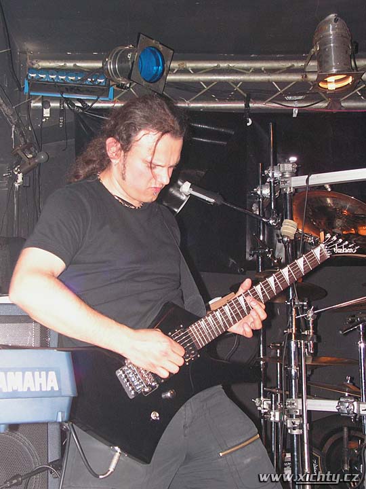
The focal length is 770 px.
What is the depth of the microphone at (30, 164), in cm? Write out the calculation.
Edges: (13, 172), (47, 153)
True span parallel to the image plane ≈ 18.1 cm
Span in the image = √((47 − 13)² + (172 − 153)²) = 39 px
Distance from the camera = focal length × true span ÷ span in the image = 770 × 18.1 ÷ 39 = 357.4 cm
